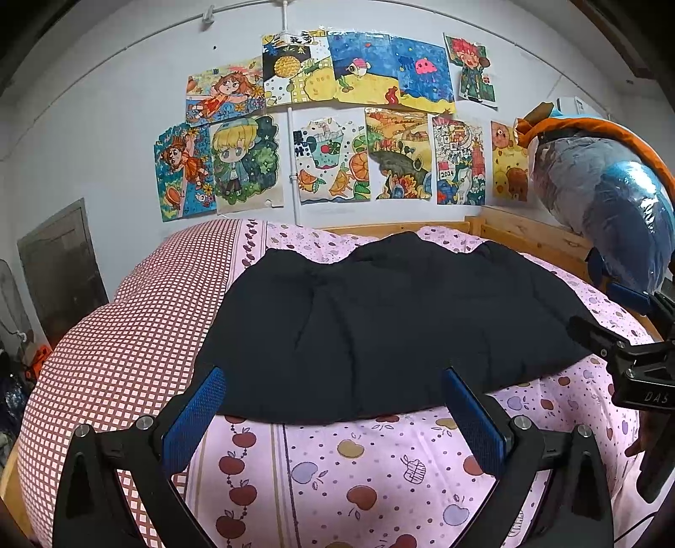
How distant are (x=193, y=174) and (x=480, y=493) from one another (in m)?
1.083

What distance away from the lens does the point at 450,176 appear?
0.904 meters

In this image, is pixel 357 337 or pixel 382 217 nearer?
pixel 357 337

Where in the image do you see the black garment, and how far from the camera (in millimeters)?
(379, 329), 228 millimeters

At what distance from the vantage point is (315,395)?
0.196 m

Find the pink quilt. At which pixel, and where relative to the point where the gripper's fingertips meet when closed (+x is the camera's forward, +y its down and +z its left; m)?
[337, 464], offset (0.032, 0.091, -0.003)

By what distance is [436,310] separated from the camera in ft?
0.807

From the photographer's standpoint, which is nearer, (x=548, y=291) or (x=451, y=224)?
(x=548, y=291)

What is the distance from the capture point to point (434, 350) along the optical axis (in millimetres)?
213

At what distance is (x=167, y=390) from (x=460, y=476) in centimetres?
27.0

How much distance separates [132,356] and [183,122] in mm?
915

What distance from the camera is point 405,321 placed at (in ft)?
0.765

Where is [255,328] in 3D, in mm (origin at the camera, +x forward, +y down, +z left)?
(230, 32, 71)

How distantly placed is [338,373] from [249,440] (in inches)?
3.69

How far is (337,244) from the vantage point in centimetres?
68.1

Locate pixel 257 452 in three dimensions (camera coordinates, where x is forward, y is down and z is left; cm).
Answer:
(17.0, 12.4, 5.9)

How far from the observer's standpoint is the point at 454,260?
0.351 meters

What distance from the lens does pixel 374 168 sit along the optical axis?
2.854 feet

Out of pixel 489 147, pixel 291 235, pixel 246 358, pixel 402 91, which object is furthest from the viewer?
pixel 489 147
